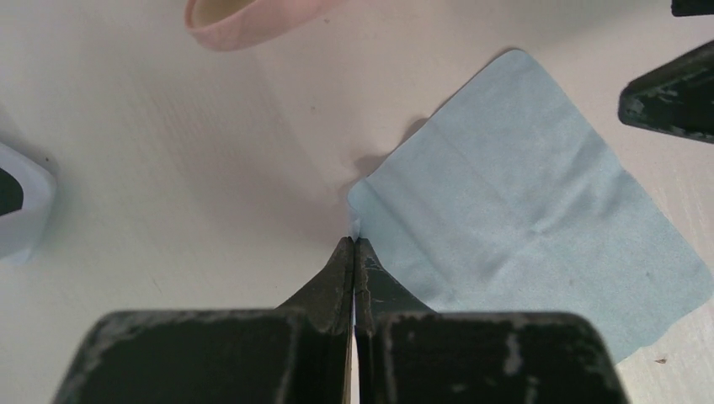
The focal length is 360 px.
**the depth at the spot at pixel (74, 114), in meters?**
0.148 m

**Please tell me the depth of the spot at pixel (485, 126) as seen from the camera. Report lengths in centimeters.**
14.2 cm

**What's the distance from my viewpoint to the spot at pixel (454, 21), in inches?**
5.3 in

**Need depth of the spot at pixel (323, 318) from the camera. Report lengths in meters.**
0.072 m

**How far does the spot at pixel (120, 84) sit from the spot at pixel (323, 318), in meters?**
0.136 m

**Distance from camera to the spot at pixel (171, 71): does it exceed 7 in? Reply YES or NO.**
NO

